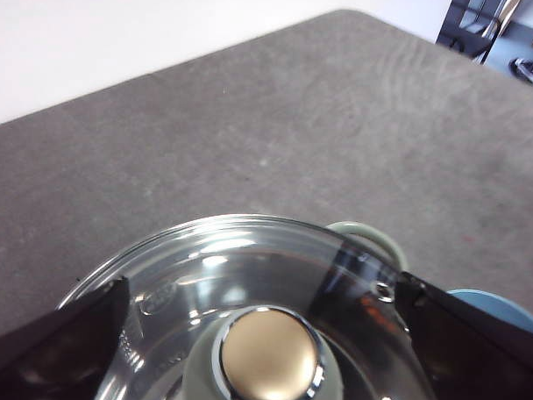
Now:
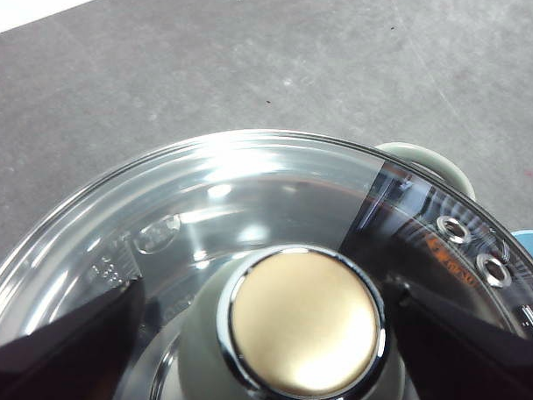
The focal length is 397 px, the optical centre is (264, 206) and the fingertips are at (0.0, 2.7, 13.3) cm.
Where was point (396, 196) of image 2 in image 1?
[343, 265]
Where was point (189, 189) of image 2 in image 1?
[184, 261]
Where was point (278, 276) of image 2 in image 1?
[252, 327]
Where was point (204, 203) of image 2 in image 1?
[196, 272]
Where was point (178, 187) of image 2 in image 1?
[175, 260]
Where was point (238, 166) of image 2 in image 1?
[223, 242]
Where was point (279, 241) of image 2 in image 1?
[254, 302]
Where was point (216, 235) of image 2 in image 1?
[206, 297]
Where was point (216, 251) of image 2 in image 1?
[205, 310]
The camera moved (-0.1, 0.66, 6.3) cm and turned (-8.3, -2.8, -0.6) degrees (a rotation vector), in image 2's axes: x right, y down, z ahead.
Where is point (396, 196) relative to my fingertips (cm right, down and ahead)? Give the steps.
In image 1: (343, 265)
Lens distortion: small
Corrected for the turn = (343, 265) rotated by (8.3, 2.8, 0.6) degrees = (362, 208)
Parallax in x = 362 − 396 = -34 px
Pixels from centre = 362 − 264 = 98 px
Depth = (focal length × move right − pixels from centre × move ahead) / parallax = (397 × (-0.1) − 98 × 6.3) / (-34) = (-39.7 − 617.4) / (-34) = -657.1 / (-34) = 19.3 cm
Right of the camera = (x − centre x) × depth / focal length = (396 − 264) × 19.3 / 397 = 6.4 cm
Down from the camera = (y − centre y) × depth / focal length = (196 − 206) × 19.3 / 397 = -0.5 cm
Offset = (right, down, depth) − fingertips = (6.4, -0.5, 19.3) − (0.0, 2.7, 13.3) = (6.4, -3.2, 6.0) cm
Is that point where the fingertips would close? no
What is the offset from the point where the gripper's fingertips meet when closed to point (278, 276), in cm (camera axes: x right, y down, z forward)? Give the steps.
In image 1: (252, 327)
Lens distortion: small
Corrected for the turn = (252, 327) rotated by (8.3, 2.8, 0.6) degrees = (271, 266)
Parallax in y = 266 − 276 = -10 px
Pixels from centre = 266 − 206 = 60 px
Depth = (focal length × move down − pixels from centre × move ahead) / parallax = (397 × 0.66 − 60 × 6.3) / (-10) = (262.02 − 378) / (-10) = -115.98 / (-10) = 11.6 cm
Right of the camera = (x − centre x) × depth / focal length = (278 − 264) × 11.6 / 397 = 0.4 cm
Down from the camera = (y − centre y) × depth / focal length = (276 − 206) × 11.6 / 397 = 2.0 cm
Offset = (right, down, depth) − fingertips = (0.4, 2.0, 11.6) − (0.0, 2.7, 13.3) = (0.4, -0.7, -1.7) cm
Is that point where the fingertips would close? maybe
